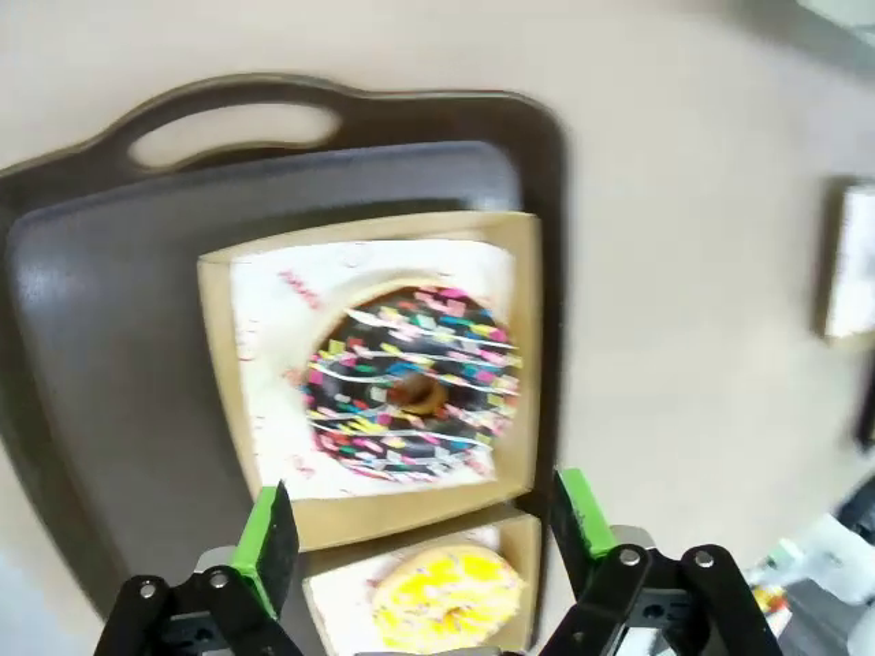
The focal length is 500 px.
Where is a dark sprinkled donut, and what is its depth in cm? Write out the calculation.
Position in the image: (412, 383)
Endpoints: (307, 379), (517, 387)
Size in the image = sqrt((517 - 307)^2 + (387 - 379)^2) = 210 px
Actual size: about 9.1 cm
Distance = focal length * actual size / size in the image = 500 * 9.1 / 210 = 21.7 cm
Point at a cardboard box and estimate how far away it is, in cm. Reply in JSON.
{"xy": [330, 522], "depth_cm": 22.3}
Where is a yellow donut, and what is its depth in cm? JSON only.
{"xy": [447, 597], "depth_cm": 26.1}
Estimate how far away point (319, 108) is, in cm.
18.5
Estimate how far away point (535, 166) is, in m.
0.216
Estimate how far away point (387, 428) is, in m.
0.205
